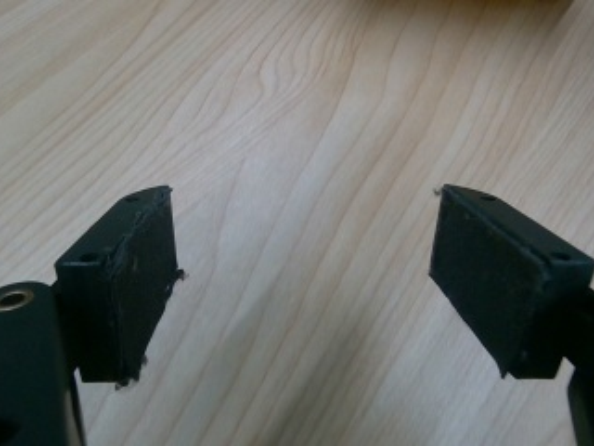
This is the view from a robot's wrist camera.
Subtracting the depth of the spot at pixel (192, 407) from that of the spot at pixel (544, 186) gives 39 mm.
Looking through the camera, the spot at pixel (522, 151) is about 166 mm away.
Between the spot at pixel (164, 65) and the spot at pixel (227, 201), the one more in the foreground is the spot at pixel (227, 201).
Measured from the camera, the spot at pixel (374, 64) is 185 mm away.
Relative to the camera, the spot at pixel (284, 125) sits at a depth of 168 mm.
The distance separating the spot at pixel (522, 151) and the spot at pixel (227, 201) is roughly 120 mm.
Straight-line distance, the spot at pixel (192, 407) to the spot at pixel (544, 186): 150 mm.
